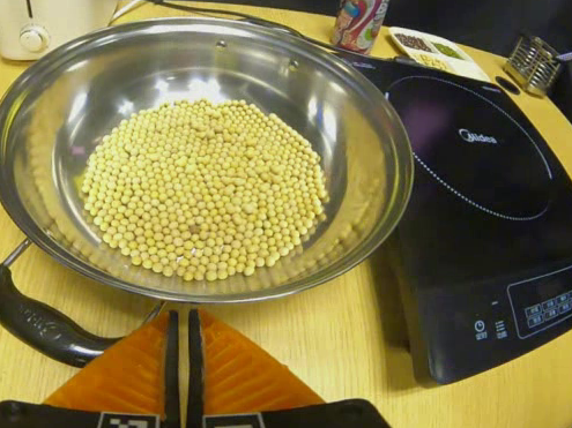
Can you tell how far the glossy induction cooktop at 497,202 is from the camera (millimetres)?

233 millimetres.

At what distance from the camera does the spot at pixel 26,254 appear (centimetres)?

18.0 centimetres.

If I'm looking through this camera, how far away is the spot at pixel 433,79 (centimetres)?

33.1 centimetres.

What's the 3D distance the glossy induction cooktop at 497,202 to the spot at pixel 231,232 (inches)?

7.3 inches.

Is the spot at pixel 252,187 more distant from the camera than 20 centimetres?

Yes.

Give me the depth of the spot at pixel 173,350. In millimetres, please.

119 millimetres.

